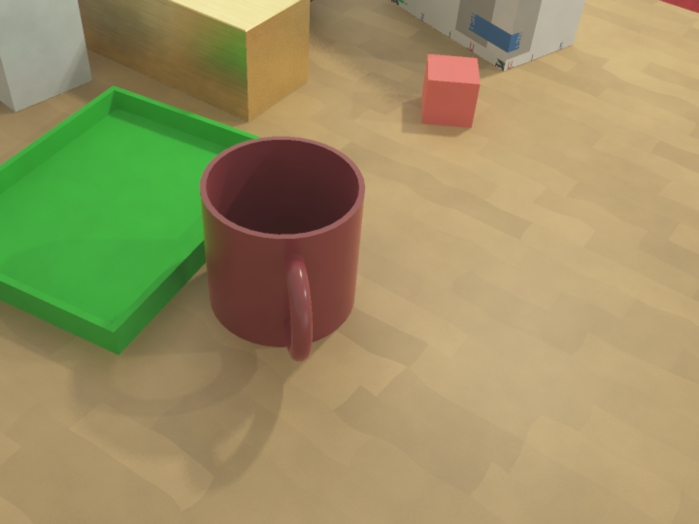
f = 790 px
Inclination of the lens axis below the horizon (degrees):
44 degrees
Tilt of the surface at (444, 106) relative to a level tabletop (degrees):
90 degrees
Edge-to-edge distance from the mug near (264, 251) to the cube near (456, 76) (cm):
15.7 centimetres
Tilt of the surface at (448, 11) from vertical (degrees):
0 degrees
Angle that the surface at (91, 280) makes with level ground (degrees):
0 degrees
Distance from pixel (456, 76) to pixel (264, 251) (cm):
25.5 centimetres
